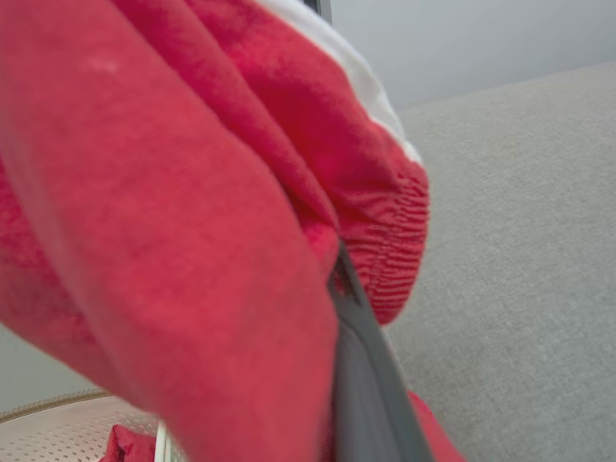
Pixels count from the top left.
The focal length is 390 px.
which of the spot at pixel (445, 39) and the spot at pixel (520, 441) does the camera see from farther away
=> The spot at pixel (445, 39).
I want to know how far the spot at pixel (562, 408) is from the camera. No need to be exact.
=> About 8 inches.
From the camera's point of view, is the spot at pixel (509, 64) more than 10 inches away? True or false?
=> True.
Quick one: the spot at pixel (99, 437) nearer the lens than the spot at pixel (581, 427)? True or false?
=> False.
